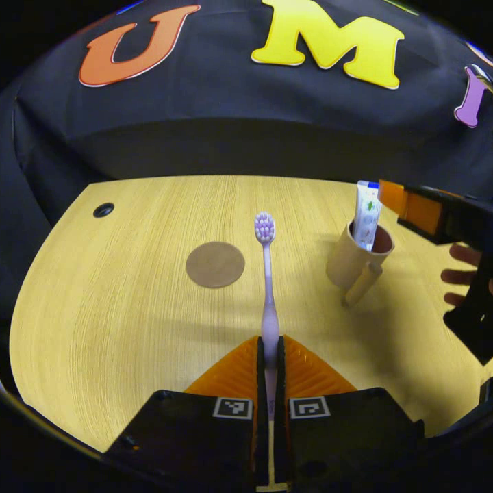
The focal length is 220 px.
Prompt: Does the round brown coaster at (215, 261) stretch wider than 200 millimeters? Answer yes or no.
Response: no

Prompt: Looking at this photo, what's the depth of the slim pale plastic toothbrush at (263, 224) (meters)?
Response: ~0.155 meters

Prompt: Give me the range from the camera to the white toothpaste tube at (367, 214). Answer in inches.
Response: ~10.1 inches

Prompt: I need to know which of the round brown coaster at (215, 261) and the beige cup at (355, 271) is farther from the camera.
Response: the round brown coaster

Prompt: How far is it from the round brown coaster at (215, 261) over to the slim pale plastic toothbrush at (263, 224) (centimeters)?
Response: ~20.6 centimeters

